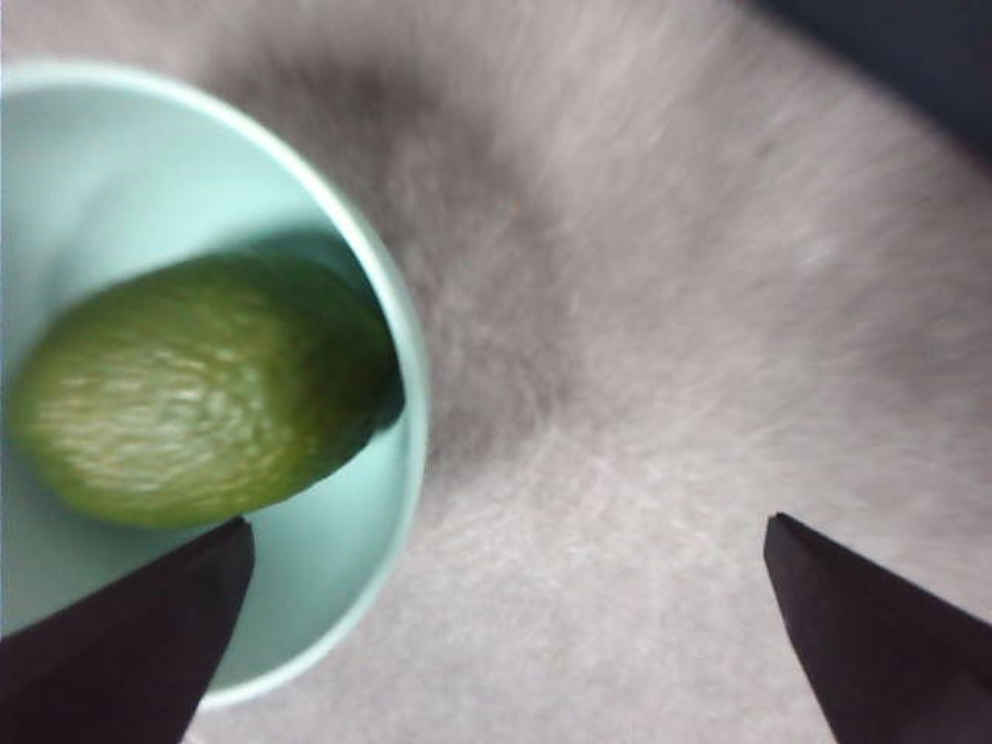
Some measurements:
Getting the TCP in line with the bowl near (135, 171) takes 8 cm left and 6 cm up.
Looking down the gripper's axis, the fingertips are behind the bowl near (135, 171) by 5 cm.
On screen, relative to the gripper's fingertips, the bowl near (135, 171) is higher.
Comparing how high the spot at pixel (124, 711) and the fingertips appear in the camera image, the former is lower.
